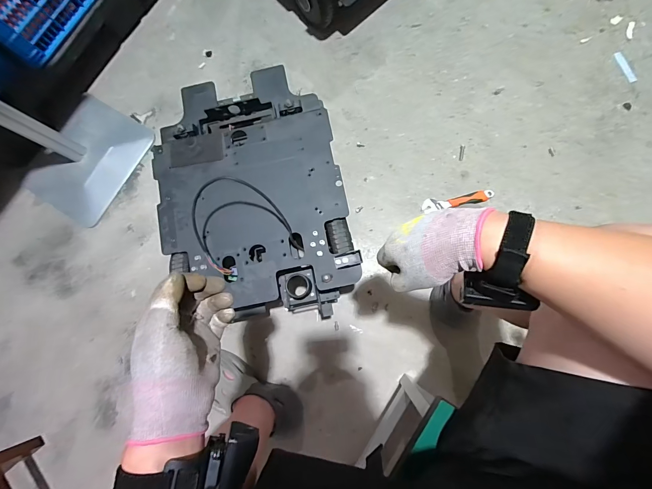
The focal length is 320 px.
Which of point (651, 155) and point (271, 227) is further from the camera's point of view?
point (651, 155)

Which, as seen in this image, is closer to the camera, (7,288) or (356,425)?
(356,425)

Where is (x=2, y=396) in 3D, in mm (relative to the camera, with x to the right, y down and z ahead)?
(-861, 404, 851)

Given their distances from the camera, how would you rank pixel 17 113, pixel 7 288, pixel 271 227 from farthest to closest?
pixel 7 288 → pixel 17 113 → pixel 271 227

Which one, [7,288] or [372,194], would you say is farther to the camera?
[7,288]

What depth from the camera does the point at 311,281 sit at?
706 millimetres

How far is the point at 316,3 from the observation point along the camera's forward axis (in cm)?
86.2

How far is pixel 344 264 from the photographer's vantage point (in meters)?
0.673

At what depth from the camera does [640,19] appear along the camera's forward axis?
86.5cm

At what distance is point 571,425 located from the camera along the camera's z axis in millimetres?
319

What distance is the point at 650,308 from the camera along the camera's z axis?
9.29 inches

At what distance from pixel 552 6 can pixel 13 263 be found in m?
1.732

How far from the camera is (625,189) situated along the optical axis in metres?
0.817

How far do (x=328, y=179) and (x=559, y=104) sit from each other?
684 mm

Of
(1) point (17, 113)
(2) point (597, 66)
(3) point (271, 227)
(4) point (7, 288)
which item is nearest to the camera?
(3) point (271, 227)

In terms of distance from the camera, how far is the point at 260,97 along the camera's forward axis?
2.470 ft

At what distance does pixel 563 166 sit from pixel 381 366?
712mm

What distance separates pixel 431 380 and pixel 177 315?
68.9cm

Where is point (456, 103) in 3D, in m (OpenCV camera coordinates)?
(0.362, -0.393, 0.887)

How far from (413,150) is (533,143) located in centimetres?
31.4

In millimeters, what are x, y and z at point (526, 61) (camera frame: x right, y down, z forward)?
(544, -495, 867)

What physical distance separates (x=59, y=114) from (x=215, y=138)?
59.8 cm

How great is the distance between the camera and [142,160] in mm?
952
